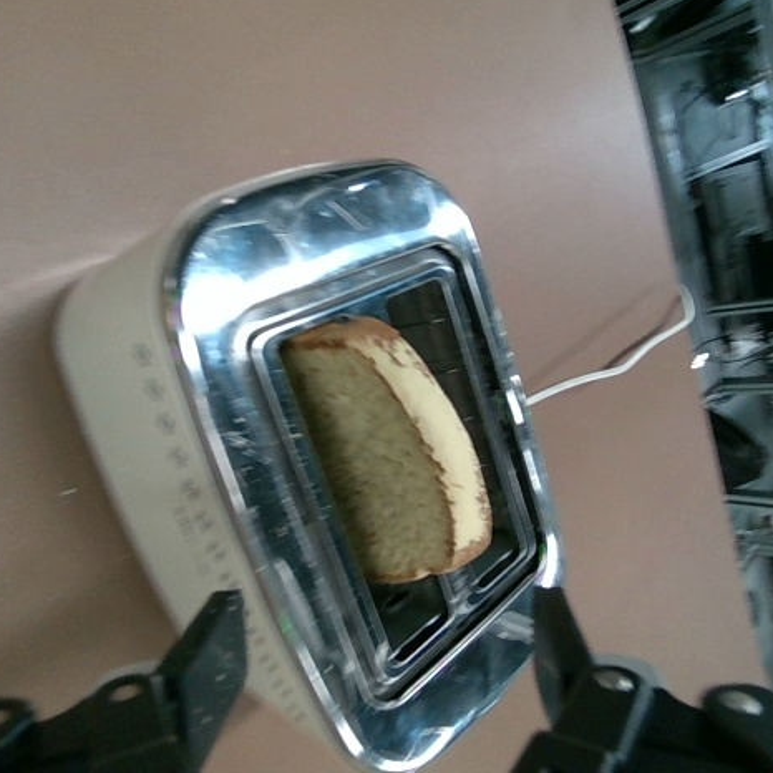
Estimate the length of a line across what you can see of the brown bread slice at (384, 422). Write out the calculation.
Real size ≈ 10.0 cm
Edges: (347, 322), (441, 575)
Size in pixels = √((441 − 347)² + (575 − 322)²) = 270 px
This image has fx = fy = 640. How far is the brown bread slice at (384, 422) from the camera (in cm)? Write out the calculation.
Depth = focal length × real size / size in pixels = 640 × 10.0 / 270 = 23.7 cm
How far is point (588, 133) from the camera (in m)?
0.67
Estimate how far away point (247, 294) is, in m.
0.22
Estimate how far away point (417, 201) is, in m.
0.27
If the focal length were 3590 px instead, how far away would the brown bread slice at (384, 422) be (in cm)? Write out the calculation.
Depth = focal length × real size / size in pixels = 3590 × 10.0 / 270 = 133.0 cm
